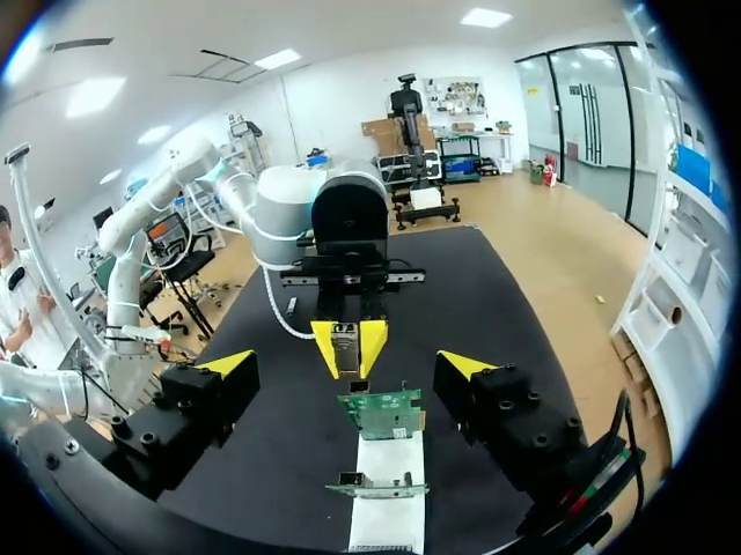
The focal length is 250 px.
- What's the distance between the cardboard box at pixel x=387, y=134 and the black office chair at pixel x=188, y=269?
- around 3004 millimetres
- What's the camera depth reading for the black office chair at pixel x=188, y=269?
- around 1613 millimetres
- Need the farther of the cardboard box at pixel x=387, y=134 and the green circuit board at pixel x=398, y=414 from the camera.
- the cardboard box
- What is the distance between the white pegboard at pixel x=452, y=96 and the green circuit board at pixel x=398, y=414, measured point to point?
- around 4397 millimetres
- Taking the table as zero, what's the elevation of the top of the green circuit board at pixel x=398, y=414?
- around 143 millimetres
